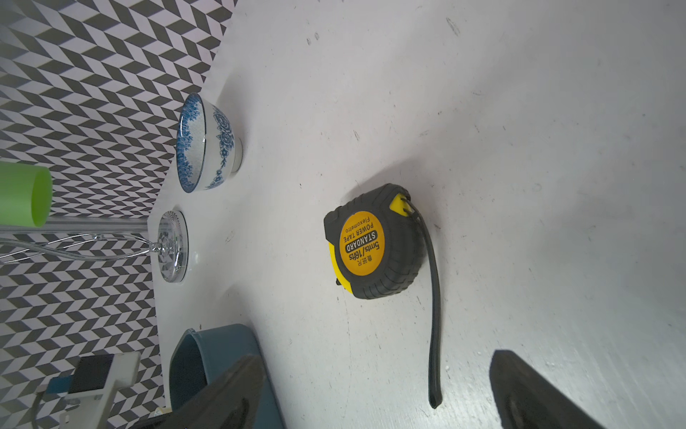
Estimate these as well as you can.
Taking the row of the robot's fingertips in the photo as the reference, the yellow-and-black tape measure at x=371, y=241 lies above it.
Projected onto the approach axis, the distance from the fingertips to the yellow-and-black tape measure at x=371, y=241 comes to 7.2 cm.
